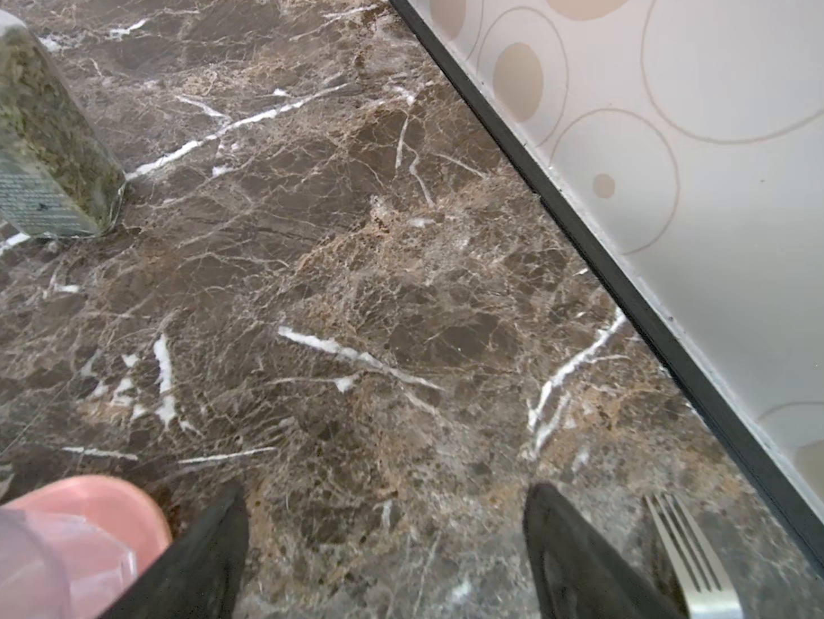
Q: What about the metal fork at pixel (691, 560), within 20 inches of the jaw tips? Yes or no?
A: Yes
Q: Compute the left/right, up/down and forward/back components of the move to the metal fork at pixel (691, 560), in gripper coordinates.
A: Right by 5.2 inches, down by 3.2 inches and forward by 1.3 inches
